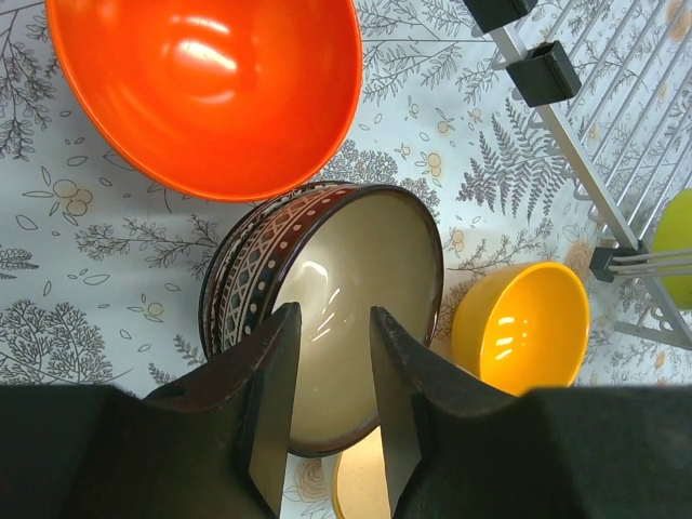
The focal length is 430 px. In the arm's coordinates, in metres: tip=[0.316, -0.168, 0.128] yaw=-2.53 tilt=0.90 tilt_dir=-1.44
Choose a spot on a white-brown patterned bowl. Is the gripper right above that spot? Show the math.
White-brown patterned bowl: at (324, 269)
Where the gripper would land: (241, 277)
Error right in the picture ≈ 0.027 m
Error up in the picture ≈ 0.008 m
Picture right, in the arm's axes = (cos(yaw), sin(yaw)) = (cos(-2.53), sin(-2.53)) = (-0.819, -0.574)
Picture up, in the arm's axes = (-sin(yaw), cos(yaw)) = (0.574, -0.819)
Move = error right · picture right + error up · picture up = 0.027 · (-0.819, -0.574) + 0.008 · (0.574, -0.819) = (-0.018, -0.022) m
Target = tip + move = (0.316, -0.168) + (-0.018, -0.022) = (0.298, -0.190) m
Distance to move = √((-0.018)² + (-0.022)²) = 0.028 m
Lined up (within 0.02 m)? 0.028 ≥ 0.02, so no
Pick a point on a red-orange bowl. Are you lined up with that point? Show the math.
Red-orange bowl: at (204, 98)
Where the gripper would land: (241, 277)
Error right in the picture ≈ -0.030 m
Error up in the picture ≈ 0.082 m
Picture right, in the arm's axes = (cos(yaw), sin(yaw)) = (cos(-2.53), sin(-2.53)) = (-0.819, -0.574)
Picture up, in the arm's axes = (-sin(yaw), cos(yaw)) = (0.574, -0.819)
Move = error right · picture right + error up · picture up = -0.030 · (-0.819, -0.574) + 0.082 · (0.574, -0.819) = (0.072, -0.050) m
Target = tip + move = (0.316, -0.168) + (0.072, -0.050) = (0.388, -0.218) m
Distance to move = √(0.072² + (-0.050)²) = 0.088 m
Lined up (within 0.02 m)? 0.088 ≥ 0.02, so no
